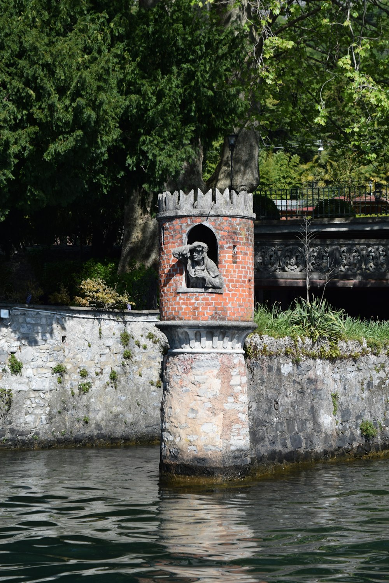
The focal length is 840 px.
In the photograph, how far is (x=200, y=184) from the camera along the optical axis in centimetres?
2434

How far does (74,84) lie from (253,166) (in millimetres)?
9299

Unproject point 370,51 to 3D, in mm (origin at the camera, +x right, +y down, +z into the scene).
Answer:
(5450, -7466, 25922)

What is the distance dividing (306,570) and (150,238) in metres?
16.1

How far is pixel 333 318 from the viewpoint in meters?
17.0

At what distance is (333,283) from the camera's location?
24.5m

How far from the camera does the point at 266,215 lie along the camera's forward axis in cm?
2630

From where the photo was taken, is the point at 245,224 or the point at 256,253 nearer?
the point at 245,224

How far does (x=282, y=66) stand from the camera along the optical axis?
83.5 feet

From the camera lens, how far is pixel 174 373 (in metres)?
14.0

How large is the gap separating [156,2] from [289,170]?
1978cm

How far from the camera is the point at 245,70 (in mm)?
23953

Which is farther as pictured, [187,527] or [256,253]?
[256,253]

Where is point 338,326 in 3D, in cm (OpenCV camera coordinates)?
(293, 71, 1703)

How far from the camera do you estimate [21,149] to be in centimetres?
1658

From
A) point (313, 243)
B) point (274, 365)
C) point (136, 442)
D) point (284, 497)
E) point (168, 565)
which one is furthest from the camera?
point (313, 243)

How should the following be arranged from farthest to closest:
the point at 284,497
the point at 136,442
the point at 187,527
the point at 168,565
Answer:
1. the point at 136,442
2. the point at 284,497
3. the point at 187,527
4. the point at 168,565

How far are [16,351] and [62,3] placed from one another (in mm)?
7734

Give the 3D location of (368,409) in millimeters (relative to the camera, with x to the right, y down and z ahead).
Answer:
(3666, 2478, 17594)

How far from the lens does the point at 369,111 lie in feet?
77.9

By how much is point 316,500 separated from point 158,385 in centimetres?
864

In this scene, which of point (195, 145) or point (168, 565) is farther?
point (195, 145)

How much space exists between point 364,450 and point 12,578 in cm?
1050
